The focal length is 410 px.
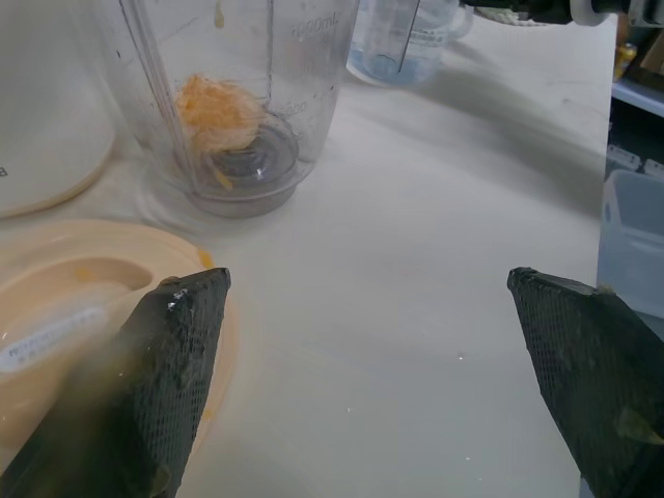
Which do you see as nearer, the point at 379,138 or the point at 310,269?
the point at 310,269

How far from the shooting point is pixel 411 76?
0.36 metres

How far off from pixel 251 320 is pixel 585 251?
0.21 metres

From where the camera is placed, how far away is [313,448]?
0.16 m

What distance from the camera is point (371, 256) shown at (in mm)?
230

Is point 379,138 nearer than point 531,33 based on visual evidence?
Yes

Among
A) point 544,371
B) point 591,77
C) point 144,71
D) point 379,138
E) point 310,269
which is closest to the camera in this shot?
point 544,371

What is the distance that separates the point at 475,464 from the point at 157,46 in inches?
7.95

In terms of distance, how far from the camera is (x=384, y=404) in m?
0.18

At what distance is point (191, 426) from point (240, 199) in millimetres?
157

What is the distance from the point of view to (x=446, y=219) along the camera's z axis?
255 millimetres

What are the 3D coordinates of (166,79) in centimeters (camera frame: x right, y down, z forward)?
(-6.3, -6.4, 15.6)

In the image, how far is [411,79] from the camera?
1.171 feet

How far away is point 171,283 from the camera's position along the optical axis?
0.09 m

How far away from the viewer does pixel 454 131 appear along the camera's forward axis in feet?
1.04

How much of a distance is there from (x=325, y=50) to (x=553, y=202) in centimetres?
19.4

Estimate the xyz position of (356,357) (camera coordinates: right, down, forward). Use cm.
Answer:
(1.2, 5.1, 19.1)

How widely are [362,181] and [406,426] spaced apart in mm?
154

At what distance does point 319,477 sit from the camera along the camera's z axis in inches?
6.19

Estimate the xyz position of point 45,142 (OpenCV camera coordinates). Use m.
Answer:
(-0.145, -0.054, 0.207)

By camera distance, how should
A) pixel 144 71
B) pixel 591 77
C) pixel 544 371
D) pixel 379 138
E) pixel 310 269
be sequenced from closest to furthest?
1. pixel 544 371
2. pixel 144 71
3. pixel 310 269
4. pixel 379 138
5. pixel 591 77

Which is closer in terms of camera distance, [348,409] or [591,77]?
[348,409]

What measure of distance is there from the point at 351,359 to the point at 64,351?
0.382ft
